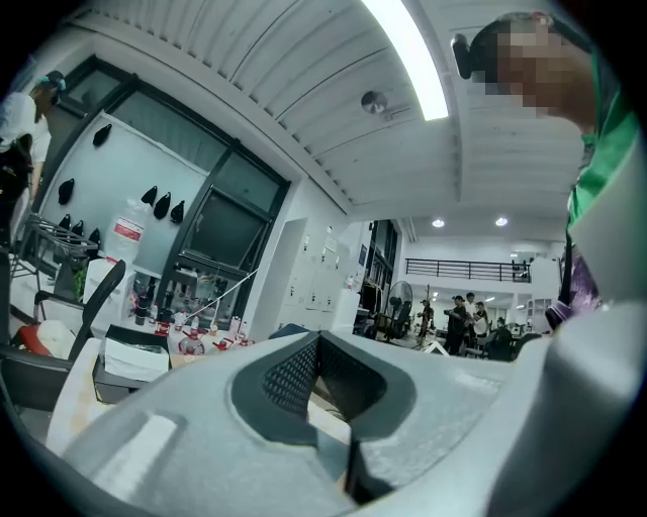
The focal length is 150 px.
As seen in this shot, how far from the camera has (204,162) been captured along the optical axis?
139.5 cm

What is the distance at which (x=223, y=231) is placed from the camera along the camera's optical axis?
1722mm

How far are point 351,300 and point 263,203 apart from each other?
1.95 m

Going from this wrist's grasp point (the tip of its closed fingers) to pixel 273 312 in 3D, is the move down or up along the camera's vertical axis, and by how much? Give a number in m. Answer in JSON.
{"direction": "down", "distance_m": 0.479}

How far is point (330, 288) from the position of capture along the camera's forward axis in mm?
1856

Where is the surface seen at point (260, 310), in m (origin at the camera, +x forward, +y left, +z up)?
(1.516, 0.648, -0.575)

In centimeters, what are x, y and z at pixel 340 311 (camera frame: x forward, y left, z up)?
(203.7, -26.2, -76.1)

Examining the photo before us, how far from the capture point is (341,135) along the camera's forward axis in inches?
61.85

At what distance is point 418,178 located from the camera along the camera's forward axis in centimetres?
181.3

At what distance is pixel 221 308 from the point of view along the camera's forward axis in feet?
6.04

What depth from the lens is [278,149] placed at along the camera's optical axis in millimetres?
1694

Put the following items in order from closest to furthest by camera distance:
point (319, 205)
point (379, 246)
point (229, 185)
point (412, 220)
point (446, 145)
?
point (446, 145) → point (229, 185) → point (319, 205) → point (379, 246) → point (412, 220)

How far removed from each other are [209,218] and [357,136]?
79.24 inches

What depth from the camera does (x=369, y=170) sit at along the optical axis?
78.23 inches

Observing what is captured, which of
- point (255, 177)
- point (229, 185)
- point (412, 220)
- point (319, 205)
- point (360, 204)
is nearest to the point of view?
point (229, 185)

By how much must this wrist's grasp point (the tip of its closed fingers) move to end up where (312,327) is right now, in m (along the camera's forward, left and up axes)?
(1.552, 0.104, -0.765)

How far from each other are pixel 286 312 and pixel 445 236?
7.25 m

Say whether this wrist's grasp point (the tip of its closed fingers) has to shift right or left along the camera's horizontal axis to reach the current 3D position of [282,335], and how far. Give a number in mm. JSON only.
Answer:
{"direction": "left", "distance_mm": 346}

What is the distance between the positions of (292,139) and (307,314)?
2.22 m

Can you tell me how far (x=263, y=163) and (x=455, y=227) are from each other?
713.5cm

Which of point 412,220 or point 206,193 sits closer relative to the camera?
point 206,193

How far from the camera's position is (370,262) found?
450.7cm

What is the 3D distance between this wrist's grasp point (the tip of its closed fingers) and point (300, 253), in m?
1.41

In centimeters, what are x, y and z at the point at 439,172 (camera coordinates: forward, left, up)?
(157.4, -156.1, 112.4)

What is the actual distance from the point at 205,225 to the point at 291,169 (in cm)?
133.8

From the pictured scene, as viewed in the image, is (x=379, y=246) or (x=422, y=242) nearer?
(x=379, y=246)

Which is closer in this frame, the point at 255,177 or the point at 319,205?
the point at 255,177
